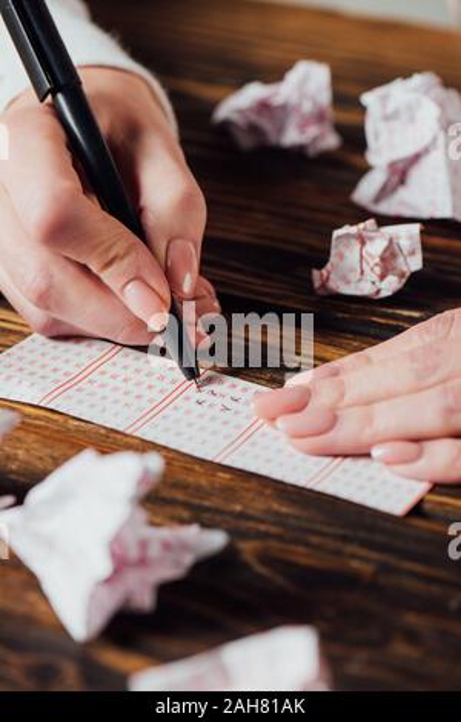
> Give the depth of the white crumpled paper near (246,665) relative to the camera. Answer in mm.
495 mm
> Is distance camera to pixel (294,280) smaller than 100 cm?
yep
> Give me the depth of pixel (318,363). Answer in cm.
64.1 cm
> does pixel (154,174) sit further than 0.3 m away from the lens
yep
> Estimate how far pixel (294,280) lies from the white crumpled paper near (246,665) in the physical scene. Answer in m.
0.242 m
